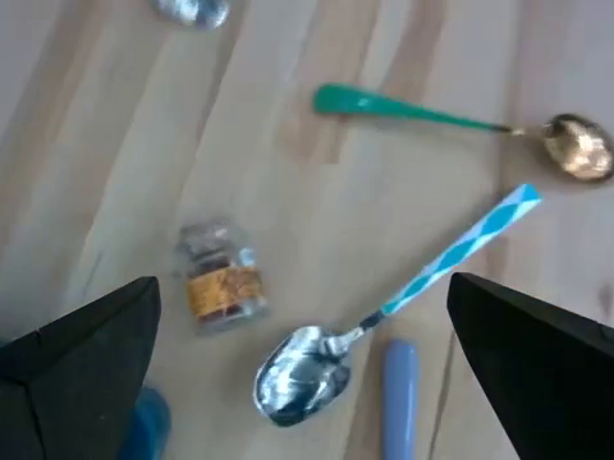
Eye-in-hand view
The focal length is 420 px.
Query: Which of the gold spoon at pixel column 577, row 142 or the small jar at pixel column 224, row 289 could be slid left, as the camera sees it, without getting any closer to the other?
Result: the small jar
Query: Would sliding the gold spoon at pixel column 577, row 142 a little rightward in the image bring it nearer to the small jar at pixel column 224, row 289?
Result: no
